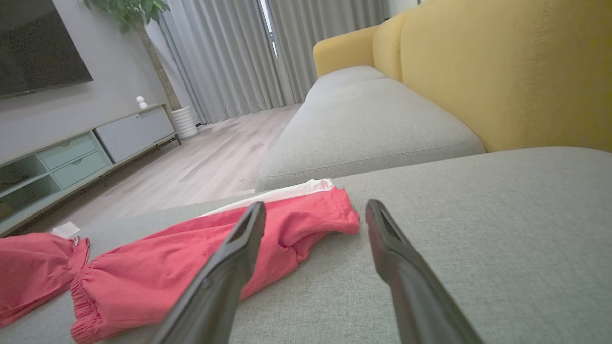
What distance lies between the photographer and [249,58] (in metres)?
3.55

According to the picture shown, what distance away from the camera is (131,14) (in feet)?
9.11

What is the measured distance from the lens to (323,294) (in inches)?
8.36

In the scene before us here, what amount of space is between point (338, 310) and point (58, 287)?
1.202ft

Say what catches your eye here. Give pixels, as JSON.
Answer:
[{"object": "folded garment", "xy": [200, 255]}]

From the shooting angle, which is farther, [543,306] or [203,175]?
[203,175]

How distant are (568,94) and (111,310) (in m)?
0.72

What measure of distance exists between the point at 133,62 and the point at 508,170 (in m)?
3.71

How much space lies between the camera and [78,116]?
2263 millimetres

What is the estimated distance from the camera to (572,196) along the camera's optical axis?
9.92 inches

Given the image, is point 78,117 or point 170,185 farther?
point 78,117

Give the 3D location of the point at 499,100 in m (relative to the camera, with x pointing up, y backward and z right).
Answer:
(0.150, -0.515, 0.407)

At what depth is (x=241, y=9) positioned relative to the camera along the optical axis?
3307 mm

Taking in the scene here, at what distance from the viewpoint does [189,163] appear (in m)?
2.19

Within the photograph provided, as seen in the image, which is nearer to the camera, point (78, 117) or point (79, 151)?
point (79, 151)

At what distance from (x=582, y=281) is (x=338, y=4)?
3.65 metres

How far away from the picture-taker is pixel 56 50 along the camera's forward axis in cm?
210.2

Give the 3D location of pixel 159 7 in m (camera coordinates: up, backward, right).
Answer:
(1.755, -2.740, -1.556)
